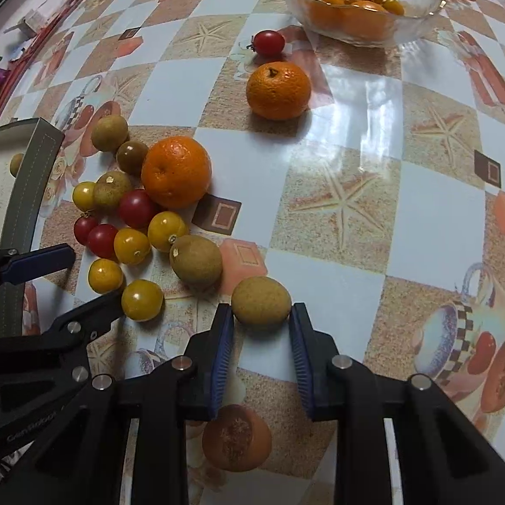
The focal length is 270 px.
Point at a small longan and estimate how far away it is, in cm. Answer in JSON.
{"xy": [261, 300], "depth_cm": 11.2}
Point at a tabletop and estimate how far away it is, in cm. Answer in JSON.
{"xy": [353, 131], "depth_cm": 13.9}
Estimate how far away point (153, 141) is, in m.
0.161
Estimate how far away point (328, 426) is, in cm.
11.9
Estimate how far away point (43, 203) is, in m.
0.176
